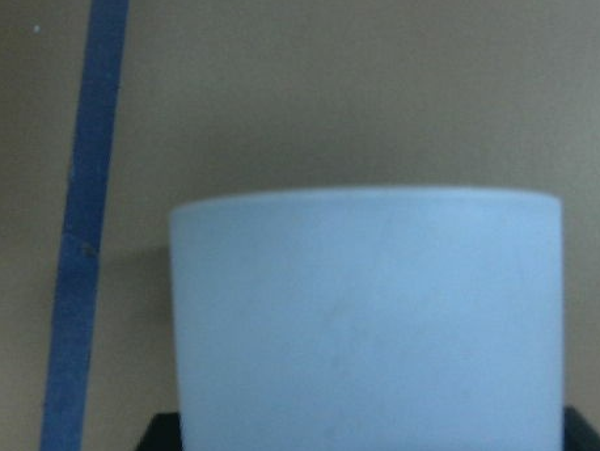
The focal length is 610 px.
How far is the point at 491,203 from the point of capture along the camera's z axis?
0.496 ft

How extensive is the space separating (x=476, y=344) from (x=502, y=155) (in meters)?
0.092

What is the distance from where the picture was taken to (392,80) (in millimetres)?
175

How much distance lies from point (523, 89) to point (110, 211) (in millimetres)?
123

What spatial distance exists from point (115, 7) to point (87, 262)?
2.80 inches

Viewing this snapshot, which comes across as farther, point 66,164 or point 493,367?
point 66,164

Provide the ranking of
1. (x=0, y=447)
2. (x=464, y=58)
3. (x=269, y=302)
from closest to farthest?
(x=269, y=302) < (x=0, y=447) < (x=464, y=58)

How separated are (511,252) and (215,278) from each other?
51mm

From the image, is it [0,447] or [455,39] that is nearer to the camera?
[0,447]

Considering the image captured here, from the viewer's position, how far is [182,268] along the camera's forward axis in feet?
0.369

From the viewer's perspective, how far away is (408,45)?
0.579ft

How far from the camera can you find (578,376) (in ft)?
0.564

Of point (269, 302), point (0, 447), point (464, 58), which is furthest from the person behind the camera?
point (464, 58)

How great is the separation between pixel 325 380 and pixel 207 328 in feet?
0.076

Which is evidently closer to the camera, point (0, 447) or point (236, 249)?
point (236, 249)

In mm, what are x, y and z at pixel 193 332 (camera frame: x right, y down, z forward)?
(-19, 19, 110)

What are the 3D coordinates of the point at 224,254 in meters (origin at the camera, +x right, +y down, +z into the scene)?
(-0.012, 0.005, 0.102)

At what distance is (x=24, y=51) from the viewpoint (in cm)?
16.7

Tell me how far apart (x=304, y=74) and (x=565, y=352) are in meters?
0.108

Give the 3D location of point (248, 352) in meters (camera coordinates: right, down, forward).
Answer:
(-0.008, 0.020, 0.099)

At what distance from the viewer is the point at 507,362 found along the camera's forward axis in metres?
0.103

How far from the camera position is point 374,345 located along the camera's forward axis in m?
0.094

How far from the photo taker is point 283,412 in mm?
97
